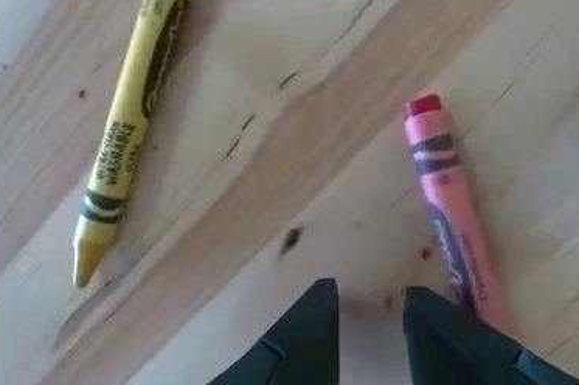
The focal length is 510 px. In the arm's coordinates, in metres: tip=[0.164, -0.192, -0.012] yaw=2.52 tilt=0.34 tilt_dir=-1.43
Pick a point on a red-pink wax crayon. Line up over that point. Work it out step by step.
Red-pink wax crayon: at (454, 215)
Where the gripper would land: (385, 302)
Error right in the picture ≈ 0.015 m
Error up in the picture ≈ 0.019 m
Picture right, in the arm's axes = (cos(yaw), sin(yaw)) = (cos(2.52), sin(2.52)) = (-0.813, 0.582)
Picture up, in the arm's axes = (-sin(yaw), cos(yaw)) = (-0.582, -0.813)
Move = error right × picture right + error up × picture up = 0.015 × (-0.813, 0.582) + 0.019 × (-0.582, -0.813) = (-0.023, -0.007) m
Target = tip + move = (0.164, -0.192) + (-0.023, -0.007) = (0.141, -0.199) m
Distance to move = √((-0.023)² + (-0.007)²) = 0.024 m
Already lined up (within 0.02 m)? 0.024 ≥ 0.02, so no
